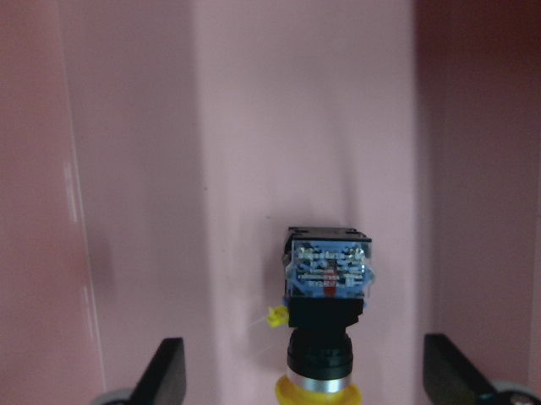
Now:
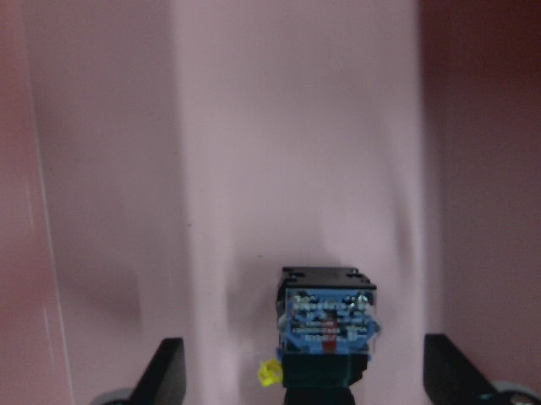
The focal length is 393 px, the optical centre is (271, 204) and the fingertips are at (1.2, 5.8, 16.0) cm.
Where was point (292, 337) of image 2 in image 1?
[297, 283]
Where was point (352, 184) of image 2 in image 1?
[351, 153]
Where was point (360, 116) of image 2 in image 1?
[360, 91]
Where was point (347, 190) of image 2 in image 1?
[347, 158]
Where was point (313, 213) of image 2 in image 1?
[316, 180]
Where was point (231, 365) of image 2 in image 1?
[242, 313]
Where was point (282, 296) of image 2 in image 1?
[289, 249]
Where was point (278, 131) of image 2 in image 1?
[286, 104]
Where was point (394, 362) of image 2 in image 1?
[387, 313]
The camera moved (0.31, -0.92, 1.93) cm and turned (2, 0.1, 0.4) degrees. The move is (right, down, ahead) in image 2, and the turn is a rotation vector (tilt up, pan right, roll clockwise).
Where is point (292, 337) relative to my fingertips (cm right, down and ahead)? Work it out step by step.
Same point in image 1: (297, 283)
Lens distortion: small
Without the rotation = (297, 283) rotated by (-2, -0.1, -0.4) degrees = (297, 297)
Shift in y = 297 − 337 = -40 px
Pixels from centre = 297 − 204 = 93 px
Depth = (focal length × move down − pixels from centre × move ahead) ÷ shift = (393 × (-0.92) − 93 × 1.93) ÷ (-40) = (-361.56 − 179.49) ÷ (-40) = -541.05 ÷ (-40) = 13.5 cm
Right of the camera = (x − centre x) × depth ÷ focal length = (292 − 271) × 13.5 ÷ 393 = 0.7 cm
Down from the camera = (y − centre y) × depth ÷ focal length = (337 − 204) × 13.5 ÷ 393 = 4.6 cm
From the fingertips = (right, down, depth) − fingertips = (0.7, 4.6, 13.5) − (1.2, 5.8, 16.0) = (-0.5, -1.2, -2.5) cm
If I closed now, would that point be between the fingertips? maybe
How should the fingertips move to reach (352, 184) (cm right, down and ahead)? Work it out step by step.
Same point in image 1: (351, 153)
Lens distortion: small
Without the rotation = (351, 153) rotated by (-2, -0.1, -0.4) degrees = (350, 166)
Shift in y = 166 − 184 = -18 px
Pixels from centre = 166 − 204 = -38 px
Depth = (focal length × move down − pixels from centre × move ahead) ÷ shift = (393 × (-0.92) − (-38) × 1.93) ÷ (-18) = (-361.56 − (-73.34)) ÷ (-18) = -288.22 ÷ (-18) = 16.0 cm
Right of the camera = (x − centre x) × depth ÷ focal length = (352 − 271) × 16.0 ÷ 393 = 3.3 cm
Down from the camera = (y − centre y) × depth ÷ focal length = (184 − 204) × 16.0 ÷ 393 = -0.8 cm
From the fingertips = (right, down, depth) − fingertips = (3.3, -0.8, 16.0) − (1.2, 5.8, 16.0) = (2.1, -6.6, 0.0) cm
If I closed now, would that point be between the fingertips? no
